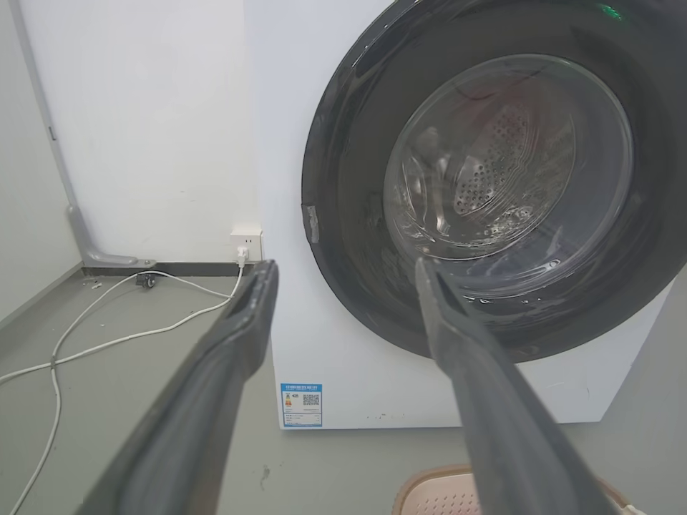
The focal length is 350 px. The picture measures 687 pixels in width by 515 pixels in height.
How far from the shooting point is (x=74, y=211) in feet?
3.45

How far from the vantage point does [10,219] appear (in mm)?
866

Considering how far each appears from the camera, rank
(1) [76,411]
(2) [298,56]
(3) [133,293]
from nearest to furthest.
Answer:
1. (2) [298,56]
2. (1) [76,411]
3. (3) [133,293]

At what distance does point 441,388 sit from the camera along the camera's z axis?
597 millimetres

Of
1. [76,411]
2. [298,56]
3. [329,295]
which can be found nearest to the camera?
[298,56]

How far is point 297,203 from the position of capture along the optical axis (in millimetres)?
432

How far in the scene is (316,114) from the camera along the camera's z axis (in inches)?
14.25

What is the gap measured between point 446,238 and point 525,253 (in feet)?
0.38

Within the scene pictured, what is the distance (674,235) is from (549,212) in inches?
5.66

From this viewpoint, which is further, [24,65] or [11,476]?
[24,65]

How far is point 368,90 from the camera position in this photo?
356 mm

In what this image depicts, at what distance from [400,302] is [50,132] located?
43.07 inches

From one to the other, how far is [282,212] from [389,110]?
175 millimetres

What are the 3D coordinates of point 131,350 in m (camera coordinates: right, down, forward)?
(-0.522, 0.230, 0.875)

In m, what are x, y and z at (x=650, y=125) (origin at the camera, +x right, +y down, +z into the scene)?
(0.339, -0.146, 0.360)

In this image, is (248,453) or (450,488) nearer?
(450,488)

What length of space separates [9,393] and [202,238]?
22.93 inches

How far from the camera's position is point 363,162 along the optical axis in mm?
396

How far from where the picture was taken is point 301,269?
47.7 cm

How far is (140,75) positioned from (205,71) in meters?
0.17

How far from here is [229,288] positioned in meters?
1.12

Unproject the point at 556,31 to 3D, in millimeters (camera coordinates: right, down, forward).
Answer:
(213, -227, 329)

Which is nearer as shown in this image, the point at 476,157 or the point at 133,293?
the point at 476,157
